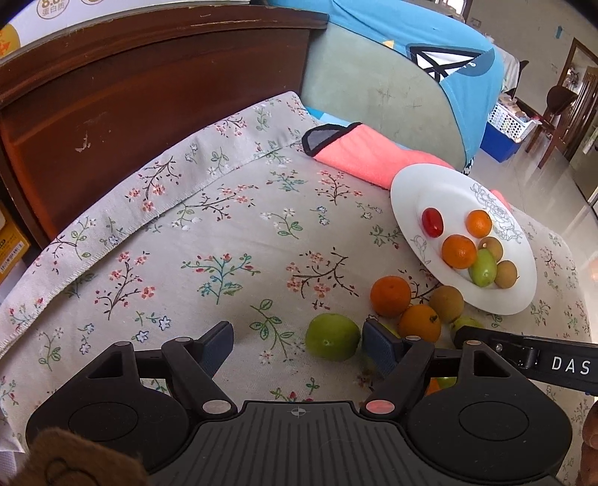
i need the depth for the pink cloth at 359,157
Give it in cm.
Approximately 29.2cm.

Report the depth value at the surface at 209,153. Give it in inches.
The depth is 10.5in.

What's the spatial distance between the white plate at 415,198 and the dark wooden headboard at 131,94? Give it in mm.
Roughly 290mm in a straight line.

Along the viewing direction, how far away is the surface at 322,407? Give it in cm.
The depth is 6.1cm.

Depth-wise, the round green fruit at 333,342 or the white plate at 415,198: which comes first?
Closer: the round green fruit

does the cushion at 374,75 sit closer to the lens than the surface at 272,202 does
no

